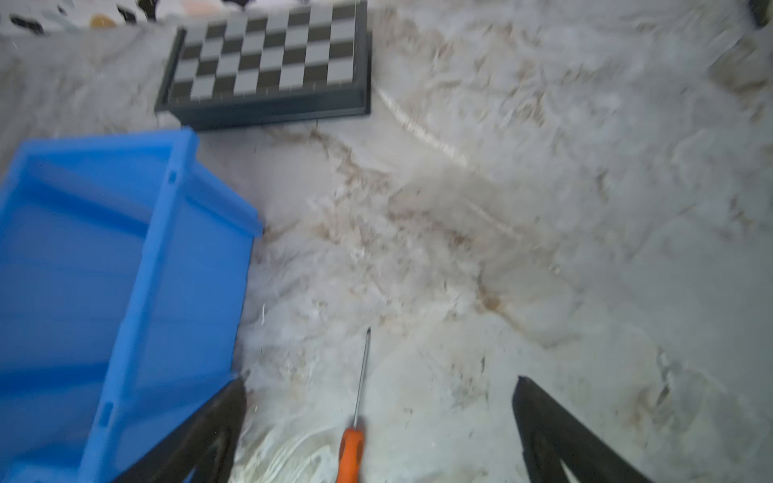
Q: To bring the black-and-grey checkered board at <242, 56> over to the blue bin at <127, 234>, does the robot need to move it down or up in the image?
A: down
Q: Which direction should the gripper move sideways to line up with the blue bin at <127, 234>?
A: left
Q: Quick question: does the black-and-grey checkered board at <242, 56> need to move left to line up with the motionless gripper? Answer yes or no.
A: no
